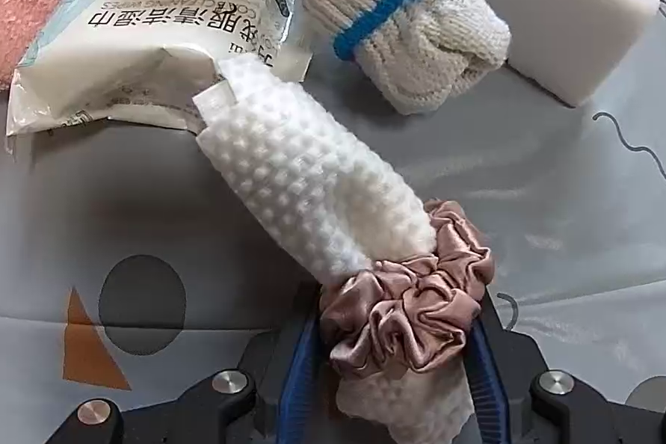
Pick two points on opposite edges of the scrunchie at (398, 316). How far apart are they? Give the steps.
Actual span ~ 4.8 cm
Edge pixels: (335, 367), (483, 243)
Apparent span = sqrt((483 - 335)**2 + (367 - 243)**2) = 193 px
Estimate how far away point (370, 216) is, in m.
0.11
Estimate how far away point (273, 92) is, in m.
0.11
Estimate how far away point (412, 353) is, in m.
0.10
